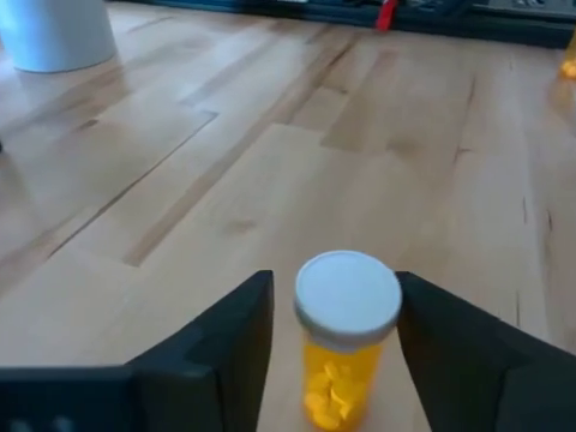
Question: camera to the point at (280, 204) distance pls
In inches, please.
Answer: It's 8.5 in away.

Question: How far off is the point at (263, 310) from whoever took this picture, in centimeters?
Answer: The point at (263, 310) sits about 8.5 cm away.

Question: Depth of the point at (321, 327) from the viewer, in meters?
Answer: I'd estimate 0.087 m.

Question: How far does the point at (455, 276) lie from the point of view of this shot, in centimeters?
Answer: Roughly 17.5 cm.

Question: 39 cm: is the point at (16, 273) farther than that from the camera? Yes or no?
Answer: No

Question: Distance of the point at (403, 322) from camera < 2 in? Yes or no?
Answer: No

